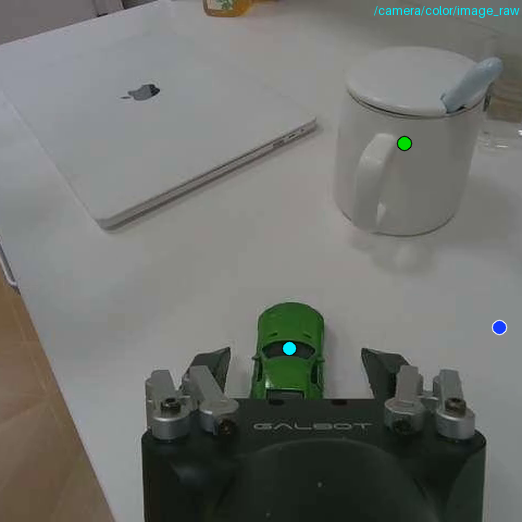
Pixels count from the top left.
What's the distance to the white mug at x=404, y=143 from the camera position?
24.4 cm
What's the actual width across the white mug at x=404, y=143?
8.6 cm
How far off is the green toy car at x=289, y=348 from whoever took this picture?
22.6 cm
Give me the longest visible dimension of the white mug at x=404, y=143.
12.3 cm
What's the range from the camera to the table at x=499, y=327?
24.8 cm
